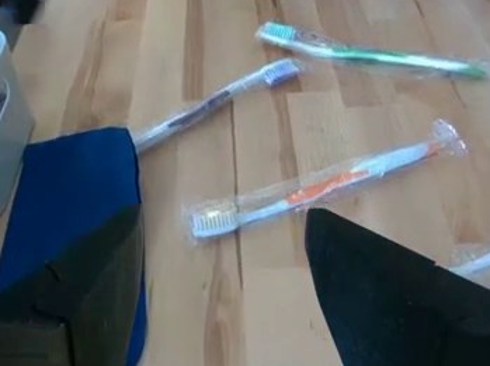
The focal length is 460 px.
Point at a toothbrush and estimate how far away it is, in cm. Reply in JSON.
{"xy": [281, 35], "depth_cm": 41.6}
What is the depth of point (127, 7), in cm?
49.2
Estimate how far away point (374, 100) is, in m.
0.36
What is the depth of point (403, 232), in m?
0.28
